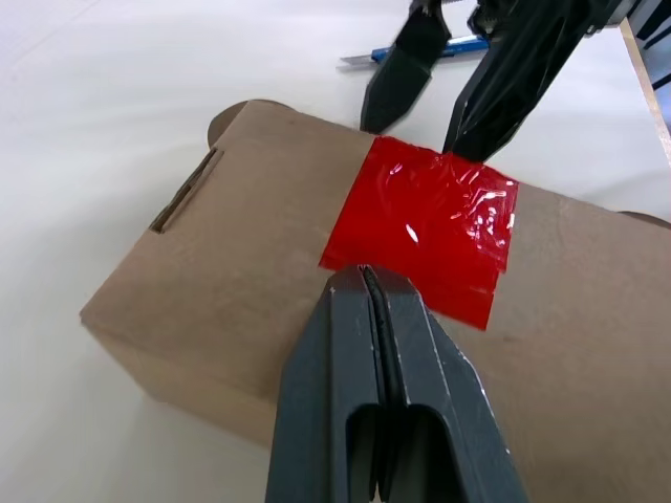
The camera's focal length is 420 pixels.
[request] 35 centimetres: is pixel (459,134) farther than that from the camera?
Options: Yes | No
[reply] No
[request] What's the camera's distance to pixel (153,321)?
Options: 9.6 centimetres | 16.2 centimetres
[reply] 9.6 centimetres
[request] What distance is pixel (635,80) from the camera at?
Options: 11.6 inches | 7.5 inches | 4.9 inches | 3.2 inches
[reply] 11.6 inches
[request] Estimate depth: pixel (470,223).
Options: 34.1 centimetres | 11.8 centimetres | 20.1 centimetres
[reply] 11.8 centimetres
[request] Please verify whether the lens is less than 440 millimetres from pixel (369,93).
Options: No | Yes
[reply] Yes
